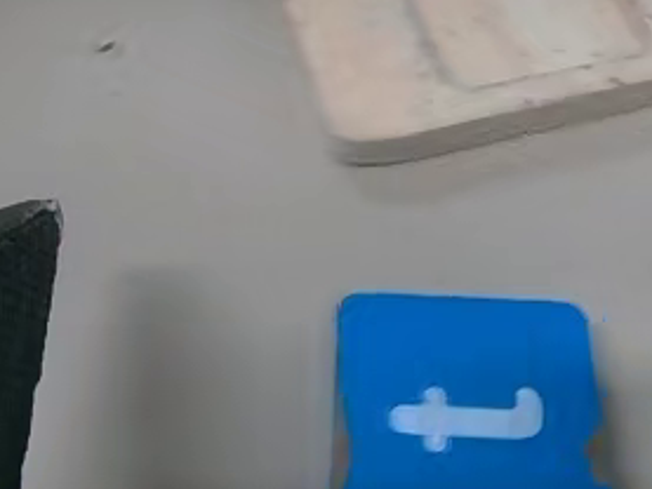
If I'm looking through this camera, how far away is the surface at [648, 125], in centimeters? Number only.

13.3

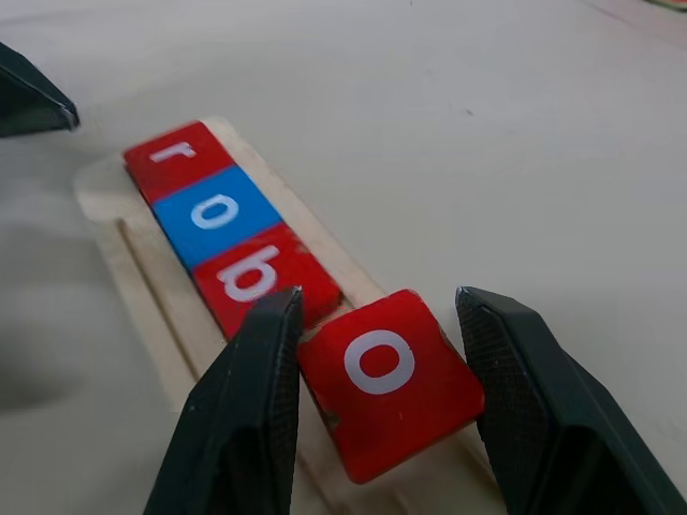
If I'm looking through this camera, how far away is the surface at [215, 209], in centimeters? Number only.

13.0

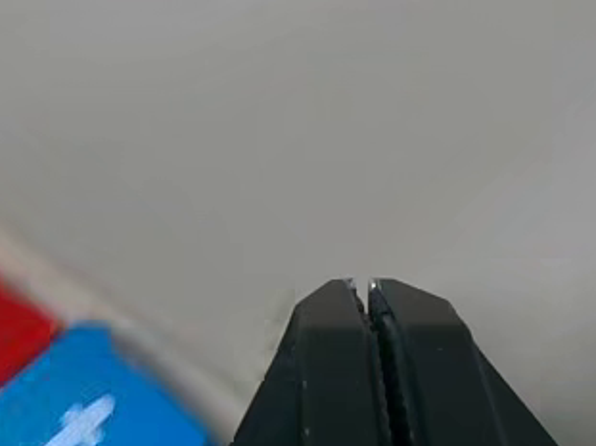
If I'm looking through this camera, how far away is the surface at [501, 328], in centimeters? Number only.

11.1

